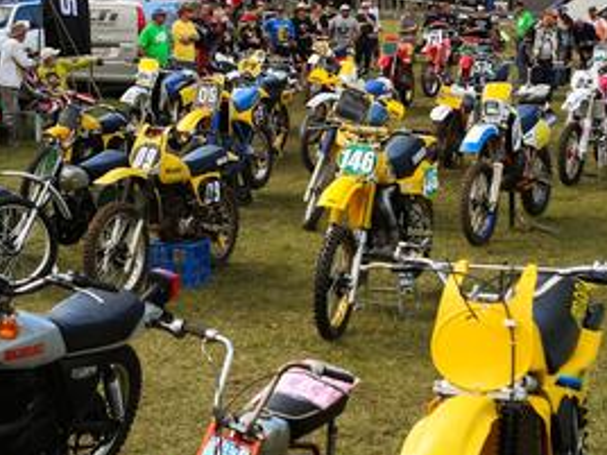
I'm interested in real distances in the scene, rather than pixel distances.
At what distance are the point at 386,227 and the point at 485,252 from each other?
2.43 m

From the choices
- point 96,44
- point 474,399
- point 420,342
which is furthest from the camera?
point 96,44

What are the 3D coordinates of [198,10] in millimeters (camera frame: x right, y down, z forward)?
(-1918, -3966, 24055)

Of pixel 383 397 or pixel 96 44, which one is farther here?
pixel 96 44

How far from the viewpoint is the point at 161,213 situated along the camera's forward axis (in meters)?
8.96

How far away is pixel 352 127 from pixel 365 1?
126 ft

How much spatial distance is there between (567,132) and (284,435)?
10156mm

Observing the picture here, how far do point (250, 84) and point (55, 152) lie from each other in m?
3.80

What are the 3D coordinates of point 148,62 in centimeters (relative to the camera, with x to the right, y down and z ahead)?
(-163, -175, 1388)

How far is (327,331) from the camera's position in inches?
302

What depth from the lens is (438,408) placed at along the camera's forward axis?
13.2ft

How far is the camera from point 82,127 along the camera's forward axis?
1090 cm

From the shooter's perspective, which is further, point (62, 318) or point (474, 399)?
point (62, 318)

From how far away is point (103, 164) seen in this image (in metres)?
9.10

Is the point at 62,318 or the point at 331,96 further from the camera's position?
the point at 331,96

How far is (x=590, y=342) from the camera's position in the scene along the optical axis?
14.8 feet

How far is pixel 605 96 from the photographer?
49.2 feet

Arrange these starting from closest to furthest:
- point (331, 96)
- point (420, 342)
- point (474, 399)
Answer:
point (474, 399) → point (420, 342) → point (331, 96)

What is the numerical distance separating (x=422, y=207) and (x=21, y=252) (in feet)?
8.82

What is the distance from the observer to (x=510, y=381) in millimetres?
3904

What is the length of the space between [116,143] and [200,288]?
2.45 metres

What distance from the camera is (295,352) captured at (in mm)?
7593

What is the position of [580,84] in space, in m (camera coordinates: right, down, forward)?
(2.97, -1.54, 14.60)
